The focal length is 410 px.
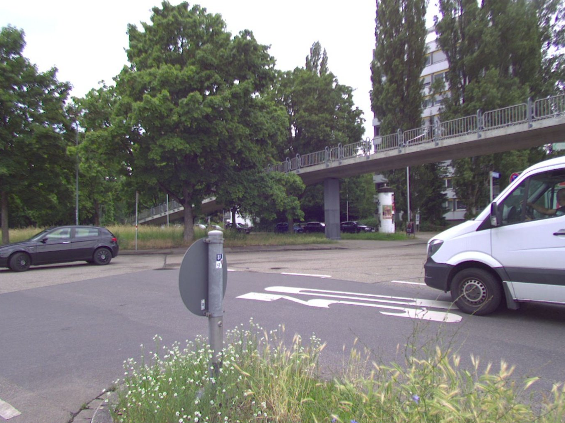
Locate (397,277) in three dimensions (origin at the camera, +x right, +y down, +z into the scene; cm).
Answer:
(295, 165, 1072)

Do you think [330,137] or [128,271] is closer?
[128,271]

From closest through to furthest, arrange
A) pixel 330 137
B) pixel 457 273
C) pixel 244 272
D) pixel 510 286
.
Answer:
pixel 510 286 < pixel 457 273 < pixel 244 272 < pixel 330 137

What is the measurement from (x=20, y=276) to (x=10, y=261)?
1.40 metres

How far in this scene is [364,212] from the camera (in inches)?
2315

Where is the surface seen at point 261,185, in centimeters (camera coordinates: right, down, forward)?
(-121, -151, 2404)

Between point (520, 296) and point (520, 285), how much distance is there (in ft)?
0.47

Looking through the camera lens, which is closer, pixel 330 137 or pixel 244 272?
pixel 244 272

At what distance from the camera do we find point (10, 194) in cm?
2151

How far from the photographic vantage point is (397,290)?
8.39m

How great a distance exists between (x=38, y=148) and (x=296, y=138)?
22779mm

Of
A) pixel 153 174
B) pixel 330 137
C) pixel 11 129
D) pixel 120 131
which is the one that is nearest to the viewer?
pixel 120 131

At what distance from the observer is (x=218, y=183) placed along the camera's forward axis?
27.7 m

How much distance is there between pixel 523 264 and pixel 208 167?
26.1m

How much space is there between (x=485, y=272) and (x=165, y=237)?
24.4 meters

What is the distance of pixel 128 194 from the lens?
24.1 meters

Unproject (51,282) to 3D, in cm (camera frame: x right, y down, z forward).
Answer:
(-591, 177, 1024)

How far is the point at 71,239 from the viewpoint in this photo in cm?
1377

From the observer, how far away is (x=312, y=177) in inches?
1208

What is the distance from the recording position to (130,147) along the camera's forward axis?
921 inches

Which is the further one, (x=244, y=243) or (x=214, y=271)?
(x=244, y=243)

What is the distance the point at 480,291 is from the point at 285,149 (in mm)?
31204

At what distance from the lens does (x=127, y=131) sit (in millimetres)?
18903
